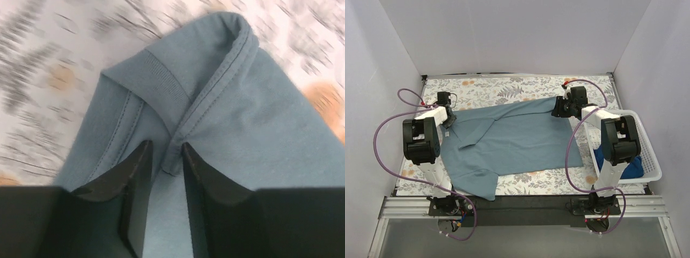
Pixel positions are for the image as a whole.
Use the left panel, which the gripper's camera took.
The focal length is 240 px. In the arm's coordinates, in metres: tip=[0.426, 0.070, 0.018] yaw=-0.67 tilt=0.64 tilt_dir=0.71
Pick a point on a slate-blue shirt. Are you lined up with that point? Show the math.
Slate-blue shirt: at (234, 104)
Spot straight below the gripper: (164, 145)
Gap right in the image ≈ 0.043 m
Gap up in the image ≈ 0.026 m
Image right, in the arm's axes = (cos(yaw), sin(yaw)) = (cos(-0.67), sin(-0.67)) = (0.784, -0.621)
Image up, in the arm's axes = (-sin(yaw), cos(yaw)) = (0.621, 0.784)
Move = gap right × image right + gap up × image up = 0.043 × (0.784, -0.621) + 0.026 × (0.621, 0.784) = (0.050, -0.006) m
Goal = tip + move = (0.426, 0.070) + (0.050, -0.006) = (0.476, 0.064) m
Length of the move = √(0.050² + (-0.006)²) = 0.050 m
Lined up (within 0.02 m)? 0.050 ≥ 0.02, so no
